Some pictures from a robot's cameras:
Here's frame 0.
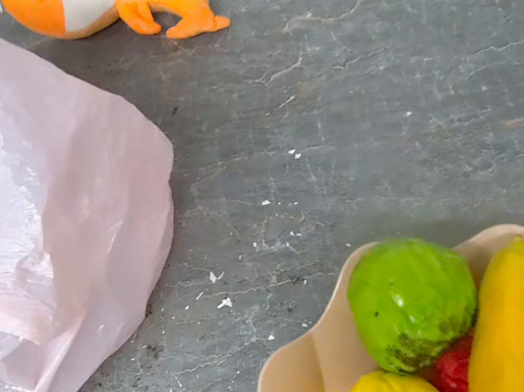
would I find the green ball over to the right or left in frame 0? right
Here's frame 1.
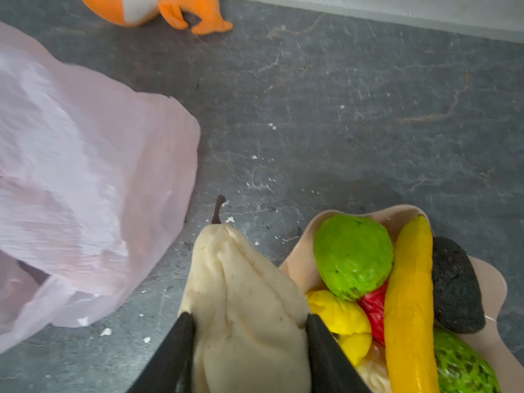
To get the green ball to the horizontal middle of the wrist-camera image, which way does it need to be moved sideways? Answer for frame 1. left
